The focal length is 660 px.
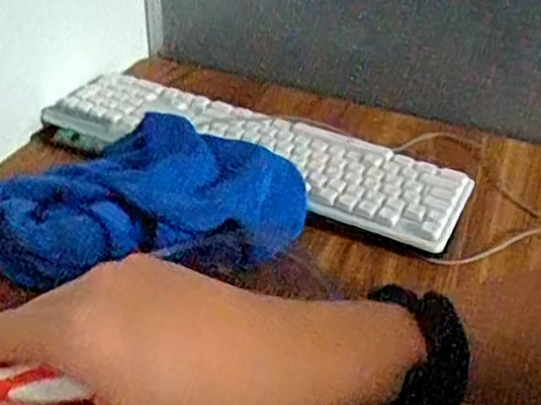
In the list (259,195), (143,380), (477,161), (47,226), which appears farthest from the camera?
(477,161)

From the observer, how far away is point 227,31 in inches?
31.52

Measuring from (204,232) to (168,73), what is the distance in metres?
0.459

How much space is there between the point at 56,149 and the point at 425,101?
0.400 metres

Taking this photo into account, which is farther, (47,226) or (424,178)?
(424,178)

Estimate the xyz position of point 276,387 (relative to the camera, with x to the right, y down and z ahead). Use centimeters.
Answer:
(0.2, 7.4, 26.3)

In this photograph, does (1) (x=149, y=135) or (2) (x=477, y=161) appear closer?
(1) (x=149, y=135)

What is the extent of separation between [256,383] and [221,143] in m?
0.370

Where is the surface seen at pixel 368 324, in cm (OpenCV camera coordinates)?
(4.3, 5.4, 29.3)

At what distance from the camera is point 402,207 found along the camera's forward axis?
580 millimetres

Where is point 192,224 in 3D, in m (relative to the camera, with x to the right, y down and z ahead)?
(-0.063, 0.018, 0.531)

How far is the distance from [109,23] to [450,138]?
479 mm

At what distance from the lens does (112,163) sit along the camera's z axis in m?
0.586

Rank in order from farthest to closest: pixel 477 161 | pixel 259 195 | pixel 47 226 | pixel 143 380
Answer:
pixel 477 161 → pixel 259 195 → pixel 47 226 → pixel 143 380

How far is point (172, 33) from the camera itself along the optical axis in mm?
866

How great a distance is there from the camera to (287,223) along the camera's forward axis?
57.2 cm

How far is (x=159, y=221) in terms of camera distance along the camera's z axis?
1.746 ft

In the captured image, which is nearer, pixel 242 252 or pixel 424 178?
pixel 242 252

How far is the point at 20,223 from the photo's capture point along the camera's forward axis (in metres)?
0.507

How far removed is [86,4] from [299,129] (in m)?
0.397

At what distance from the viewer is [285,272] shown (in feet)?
1.783

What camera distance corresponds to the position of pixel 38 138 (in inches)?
27.99

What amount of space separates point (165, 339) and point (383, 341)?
0.097m
